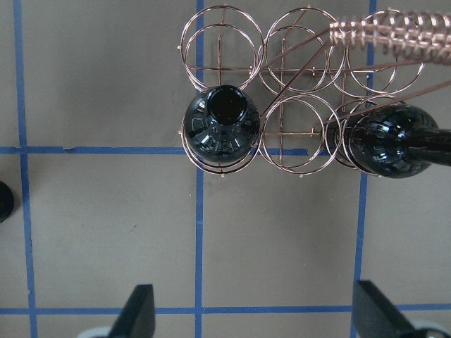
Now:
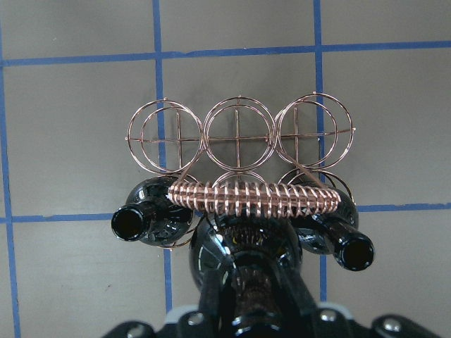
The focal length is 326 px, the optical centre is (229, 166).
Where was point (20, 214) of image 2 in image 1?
[36, 144]
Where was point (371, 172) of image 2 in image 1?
hidden
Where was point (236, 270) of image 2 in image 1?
moved
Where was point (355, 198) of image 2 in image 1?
hidden
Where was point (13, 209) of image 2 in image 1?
[28, 138]
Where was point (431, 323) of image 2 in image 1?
out of view
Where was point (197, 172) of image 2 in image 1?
hidden
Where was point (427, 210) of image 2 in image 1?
out of view
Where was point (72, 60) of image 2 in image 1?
out of view
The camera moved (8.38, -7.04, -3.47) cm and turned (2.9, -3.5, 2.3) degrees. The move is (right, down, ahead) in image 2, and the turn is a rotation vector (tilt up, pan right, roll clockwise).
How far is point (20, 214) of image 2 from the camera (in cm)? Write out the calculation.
Match in image 1: (36, 144)
Lens distortion: small
Corrected for the turn = (36, 144) rotated by (-2.9, 3.5, -2.3) degrees = (62, 168)
Shift in y = 168 - 214 = -46 px
Pixels from centre = 168 - 166 = 2 px
Depth = (focal length × move down - pixels from centre × move ahead) / shift = (326 × (-7.04) - 2 × (-3.47)) / (-46) = (-2295.04 - (-6.94)) / (-46) = -2288.1 / (-46) = 49.7 cm
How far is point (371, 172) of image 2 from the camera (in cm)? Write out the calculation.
Match in image 1: hidden, so can't triangulate
Estimated depth ≈ 48.6 cm
